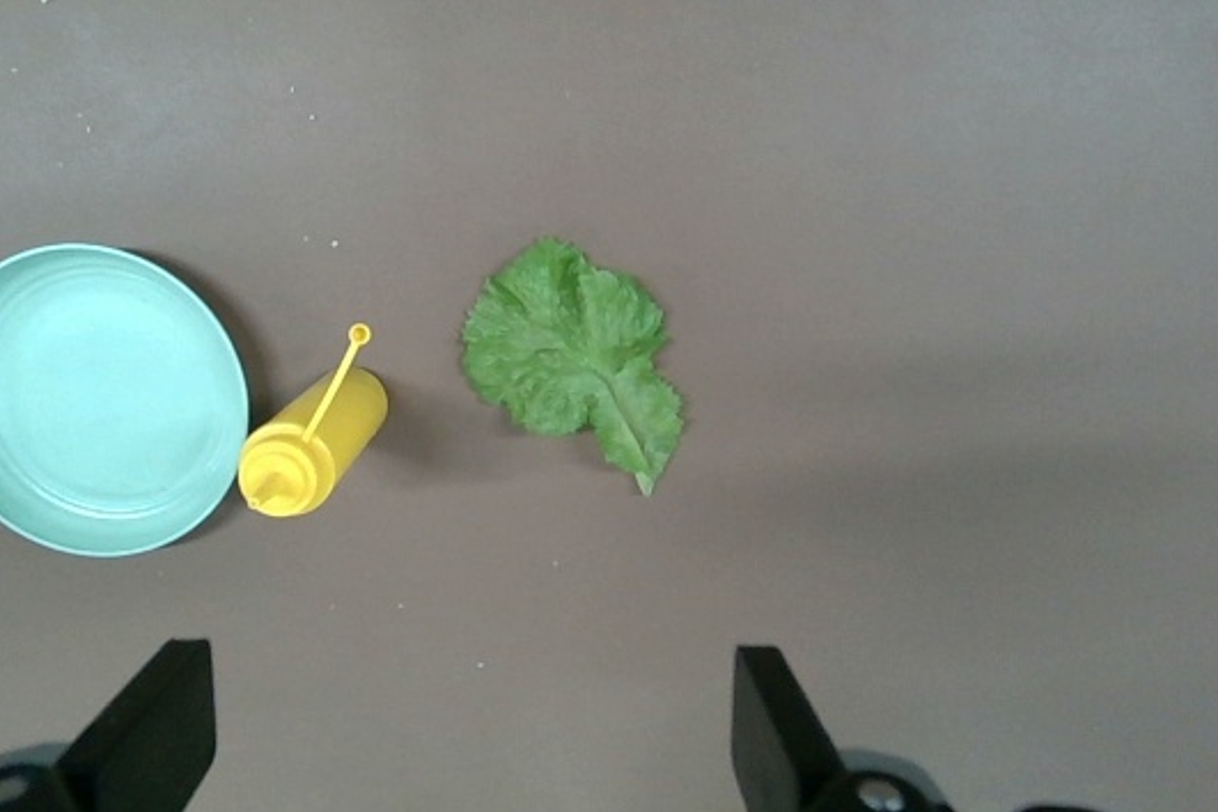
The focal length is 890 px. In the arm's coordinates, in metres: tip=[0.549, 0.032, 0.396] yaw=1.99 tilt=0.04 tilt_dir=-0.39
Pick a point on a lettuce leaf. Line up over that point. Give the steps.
Lettuce leaf: at (563, 333)
Spot straight below the gripper: (534, 350)
Error right in the image ≈ 0.018 m
Error up in the image ≈ 0.011 m
Image right, in the arm's axes = (cos(yaw), sin(yaw)) = (cos(1.99), sin(1.99)) = (-0.407, 0.913)
Image up, in the arm's axes = (-sin(yaw), cos(yaw)) = (-0.913, -0.407)
Move = error right × image right + error up × image up = 0.018 × (-0.407, 0.913) + 0.011 × (-0.913, -0.407) = (-0.017, 0.012) m
New position = tip + move = (0.549, 0.032) + (-0.017, 0.012) = (0.532, 0.044) m
Distance to move = √((-0.017)² + 0.012²) = 0.021 m
Lined up before moving (within 0.02 m)? 0.021 ≥ 0.02, so no
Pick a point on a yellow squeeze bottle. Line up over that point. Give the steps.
Yellow squeeze bottle: at (301, 453)
Spot straight below the gripper: (534, 350)
Error right in the image ≈ -0.105 m
Error up in the image ≈ -0.027 m
Image right, in the arm's axes = (cos(yaw), sin(yaw)) = (cos(1.99), sin(1.99)) = (-0.407, 0.913)
Image up, in the arm's axes = (-sin(yaw), cos(yaw)) = (-0.913, -0.407)
Move = error right × image right + error up × image up = -0.105 × (-0.407, 0.913) + (-0.027) × (-0.913, -0.407) = (0.067, -0.085) m
New position = tip + move = (0.549, 0.032) + (0.067, -0.085) = (0.616, -0.053) m
Distance to move = √(0.067² + (-0.085)²) = 0.108 m
Lined up before moving (within 0.02 m)? 0.108 ≥ 0.02, so no
